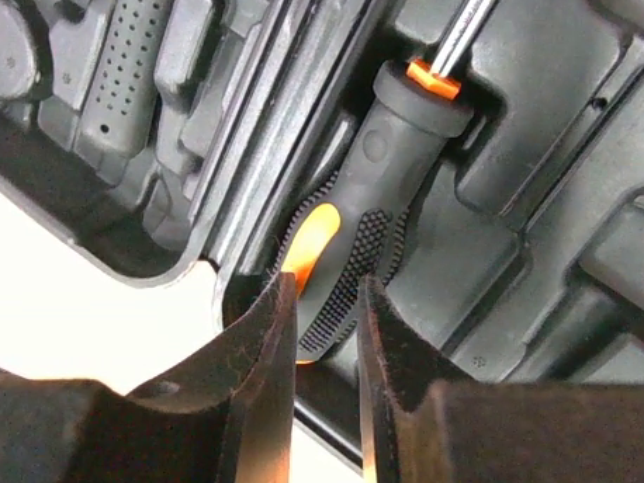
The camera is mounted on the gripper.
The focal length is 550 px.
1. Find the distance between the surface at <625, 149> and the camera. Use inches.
4.4 in
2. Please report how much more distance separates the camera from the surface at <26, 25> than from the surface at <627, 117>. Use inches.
2.3 in
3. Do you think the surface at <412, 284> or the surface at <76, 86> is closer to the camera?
the surface at <412, 284>
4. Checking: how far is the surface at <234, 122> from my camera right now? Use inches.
5.6 in
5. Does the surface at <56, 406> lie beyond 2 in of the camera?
no
